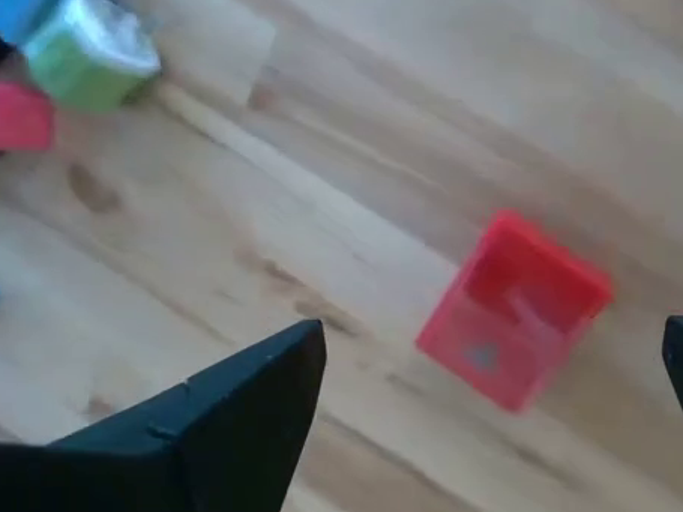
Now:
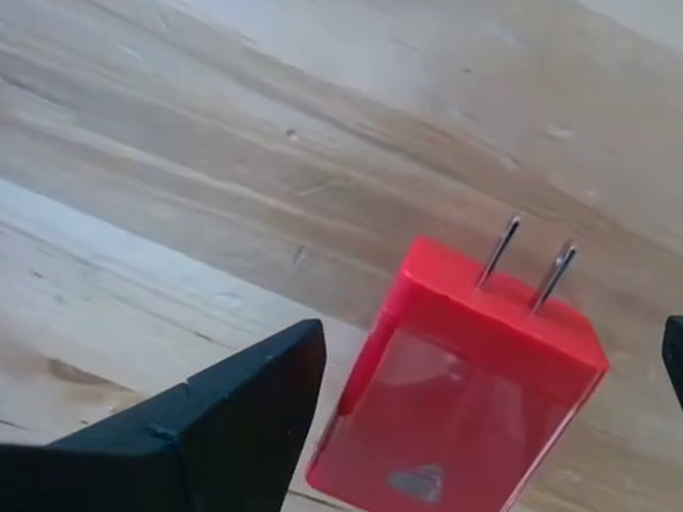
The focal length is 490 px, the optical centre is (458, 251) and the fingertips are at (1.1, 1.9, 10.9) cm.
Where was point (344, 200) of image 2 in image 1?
[464, 181]
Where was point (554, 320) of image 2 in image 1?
[581, 266]
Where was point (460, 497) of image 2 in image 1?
[506, 369]
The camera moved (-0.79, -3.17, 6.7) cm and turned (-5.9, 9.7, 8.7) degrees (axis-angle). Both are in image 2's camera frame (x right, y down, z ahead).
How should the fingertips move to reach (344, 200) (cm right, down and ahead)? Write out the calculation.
Match in image 1: (464, 181)
Lens distortion: small
Without the rotation = (464, 181) rotated by (5.9, -9.7, -8.7) degrees = (365, 134)
Parallax in y = 134 - 200 = -66 px
Pixels from centre = 134 - 251 = -117 px
Depth = (focal length * move down - pixels from centre * move ahead) / parallax = (490 * (-3.17) - (-117) * 6.7) / (-66) = (-1553.3 - (-783.9)) / (-66) = -769.4 / (-66) = 11.7 cm
Right of the camera = (x - centre x) * depth / focal length = (344 - 458) * 11.7 / 490 = -2.7 cm
Down from the camera = (y - centre y) * depth / focal length = (200 - 251) * 11.7 / 490 = -1.2 cm
Offset = (right, down, depth) - fingertips = (-2.7, -1.2, 11.7) - (1.1, 1.9, 10.9) = (-3.8, -3.1, 0.8) cm
Between the fingers? no
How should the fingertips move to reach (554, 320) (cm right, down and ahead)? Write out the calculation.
Match in image 1: (581, 266)
Lens distortion: small
Without the rotation = (581, 266) rotated by (5.9, -9.7, -8.7) degrees = (493, 204)
Parallax in y = 204 - 320 = -116 px
Pixels from centre = 204 - 251 = -47 px
Depth = (focal length * move down - pixels from centre * move ahead) / parallax = (490 * (-3.17) - (-47) * 6.7) / (-116) = (-1553.3 - (-314.9)) / (-116) = -1238.4 / (-116) = 10.7 cm
Right of the camera = (x - centre x) * depth / focal length = (554 - 458) * 10.7 / 490 = 2.1 cm
Down from the camera = (y - centre y) * depth / focal length = (320 - 251) * 10.7 / 490 = 1.5 cm
Offset = (right, down, depth) - fingertips = (2.1, 1.5, 10.7) - (1.1, 1.9, 10.9) = (1.0, -0.4, -0.2) cm
Between the fingers? yes
